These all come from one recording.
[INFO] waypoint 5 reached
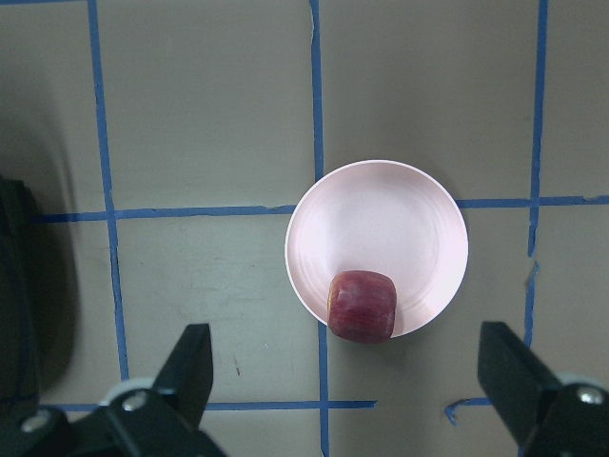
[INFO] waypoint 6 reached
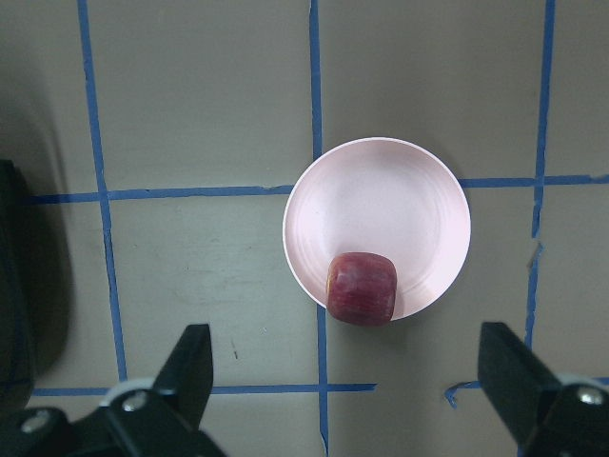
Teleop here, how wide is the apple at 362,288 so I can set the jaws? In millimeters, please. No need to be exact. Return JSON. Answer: {"estimate_mm": 67}
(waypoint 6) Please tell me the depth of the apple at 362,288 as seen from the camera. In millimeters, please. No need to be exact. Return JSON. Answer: {"estimate_mm": 429}
